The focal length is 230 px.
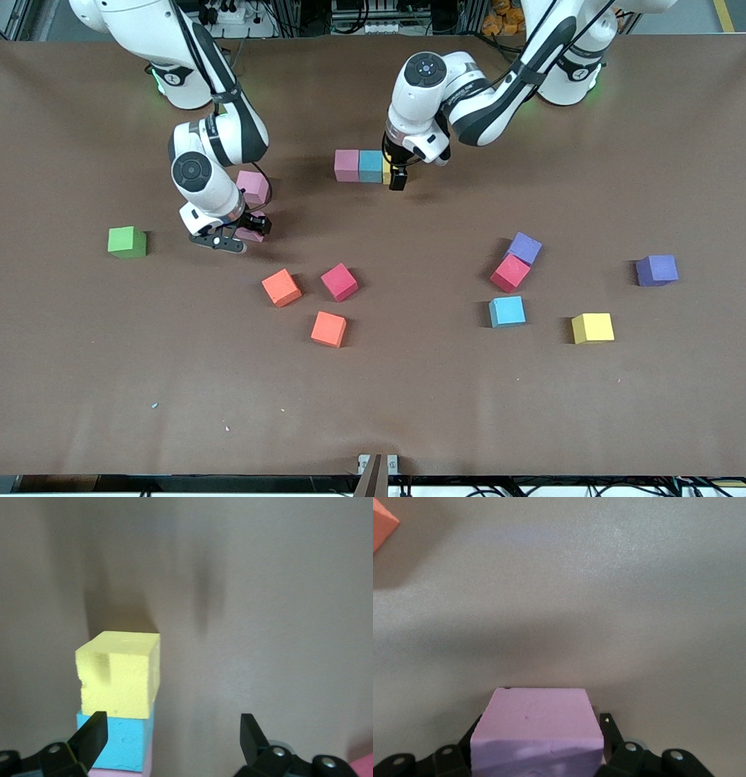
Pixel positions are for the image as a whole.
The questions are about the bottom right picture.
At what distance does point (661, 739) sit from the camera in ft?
0.57

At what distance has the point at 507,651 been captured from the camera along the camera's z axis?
0.511 feet

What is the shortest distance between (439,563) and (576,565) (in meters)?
0.09

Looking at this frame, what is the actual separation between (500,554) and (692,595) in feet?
0.43

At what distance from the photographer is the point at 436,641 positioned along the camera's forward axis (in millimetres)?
153

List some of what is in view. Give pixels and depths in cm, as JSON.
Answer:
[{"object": "pink block", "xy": [536, 733], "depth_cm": 10.8}]

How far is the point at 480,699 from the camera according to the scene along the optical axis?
0.531 feet

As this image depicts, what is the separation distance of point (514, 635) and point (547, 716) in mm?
59

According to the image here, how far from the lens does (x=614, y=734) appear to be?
12.4 cm

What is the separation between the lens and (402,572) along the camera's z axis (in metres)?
0.14

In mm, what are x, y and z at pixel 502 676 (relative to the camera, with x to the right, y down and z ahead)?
(-41, 27, 159)

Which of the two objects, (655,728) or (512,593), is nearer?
(512,593)

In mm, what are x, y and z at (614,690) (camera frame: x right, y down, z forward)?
(39, 38, 164)

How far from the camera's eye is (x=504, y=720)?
11.9cm

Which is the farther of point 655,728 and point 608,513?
point 655,728

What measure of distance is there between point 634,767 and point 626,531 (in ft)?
0.43

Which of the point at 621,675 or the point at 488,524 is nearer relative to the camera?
the point at 488,524

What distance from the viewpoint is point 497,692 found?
5.97 inches
